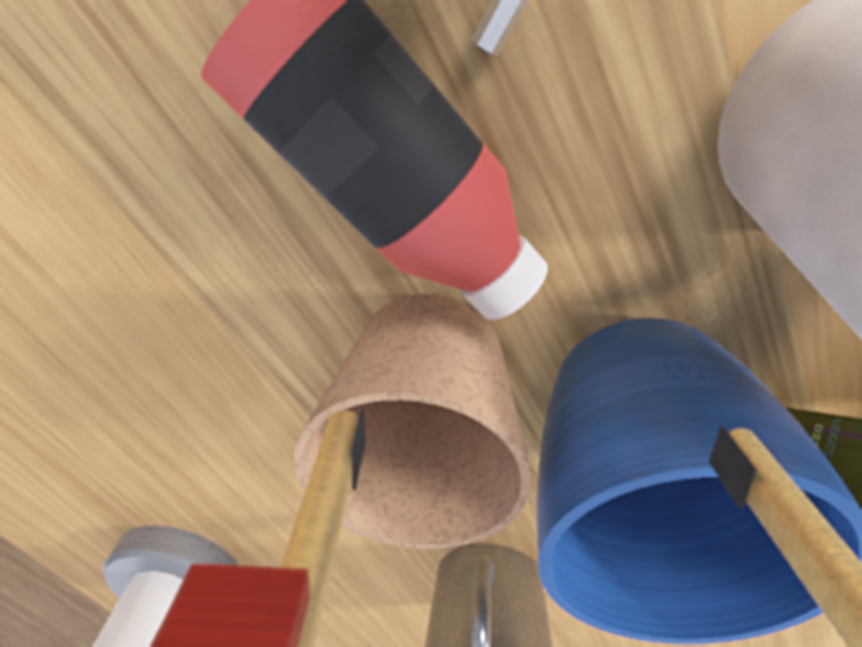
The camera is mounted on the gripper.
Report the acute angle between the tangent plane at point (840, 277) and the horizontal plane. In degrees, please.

approx. 90°

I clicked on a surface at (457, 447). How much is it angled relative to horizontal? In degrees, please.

approx. 82°

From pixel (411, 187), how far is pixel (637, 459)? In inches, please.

approx. 4.1 in

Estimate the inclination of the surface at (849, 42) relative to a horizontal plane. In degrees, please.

approx. 90°

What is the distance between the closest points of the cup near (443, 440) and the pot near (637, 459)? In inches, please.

approx. 0.2 in

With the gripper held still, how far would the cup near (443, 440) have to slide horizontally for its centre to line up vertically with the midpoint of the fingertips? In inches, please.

approx. 2.8 in

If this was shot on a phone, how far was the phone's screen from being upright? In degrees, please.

approx. 54°

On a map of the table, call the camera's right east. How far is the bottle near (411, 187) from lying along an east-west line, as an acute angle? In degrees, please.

approx. 48°

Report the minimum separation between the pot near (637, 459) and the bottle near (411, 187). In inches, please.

approx. 1.7 in

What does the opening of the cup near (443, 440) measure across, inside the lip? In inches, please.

approx. 3.1 in

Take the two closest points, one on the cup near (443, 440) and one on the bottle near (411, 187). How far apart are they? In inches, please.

approx. 0.5 in

